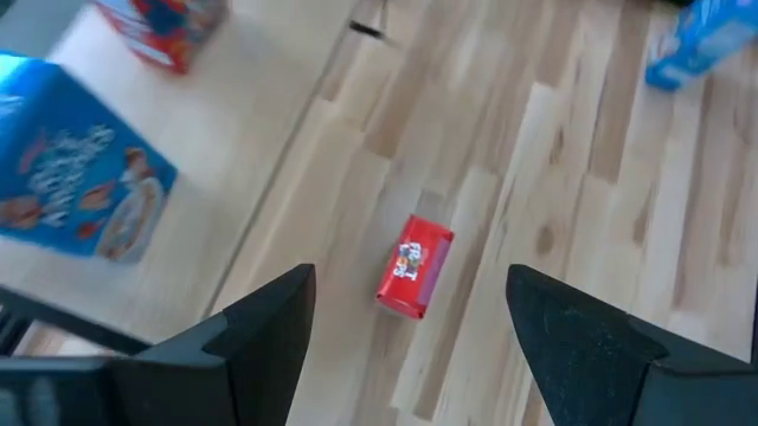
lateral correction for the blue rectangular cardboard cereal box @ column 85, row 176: left
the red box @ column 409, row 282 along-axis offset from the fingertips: 6.3 in
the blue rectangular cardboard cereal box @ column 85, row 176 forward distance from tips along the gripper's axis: 3.6 in
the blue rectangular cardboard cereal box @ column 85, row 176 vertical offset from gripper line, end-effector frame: up 0.3 in
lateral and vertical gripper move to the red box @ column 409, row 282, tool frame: right 0.4 in, down 3.6 in
